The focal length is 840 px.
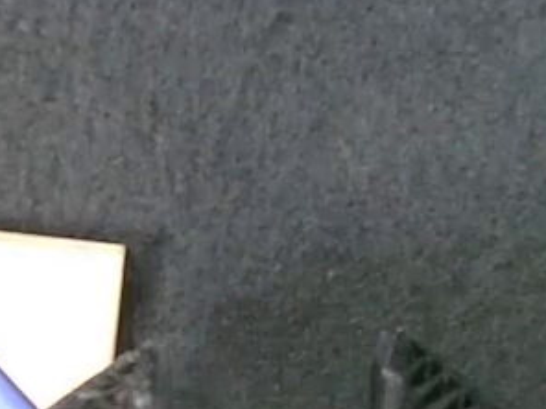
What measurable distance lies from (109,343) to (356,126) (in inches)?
1.95

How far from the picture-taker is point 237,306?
132mm

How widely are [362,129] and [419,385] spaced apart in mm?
40

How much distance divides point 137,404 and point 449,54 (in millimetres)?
68

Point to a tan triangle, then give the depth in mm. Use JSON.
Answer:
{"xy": [23, 293], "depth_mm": 120}

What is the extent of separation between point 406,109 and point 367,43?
1.2cm

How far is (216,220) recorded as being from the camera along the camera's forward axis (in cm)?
12.9

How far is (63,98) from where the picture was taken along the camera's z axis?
0.404ft

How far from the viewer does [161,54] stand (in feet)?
0.404

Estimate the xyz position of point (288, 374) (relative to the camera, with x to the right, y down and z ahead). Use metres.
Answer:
(0.003, 0.028, 0.135)

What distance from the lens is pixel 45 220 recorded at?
126 mm

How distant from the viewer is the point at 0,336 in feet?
0.398

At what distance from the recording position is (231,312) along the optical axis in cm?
13.2

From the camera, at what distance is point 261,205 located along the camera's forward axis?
0.129m

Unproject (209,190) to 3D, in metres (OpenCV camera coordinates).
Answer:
(-0.010, -0.002, 0.128)
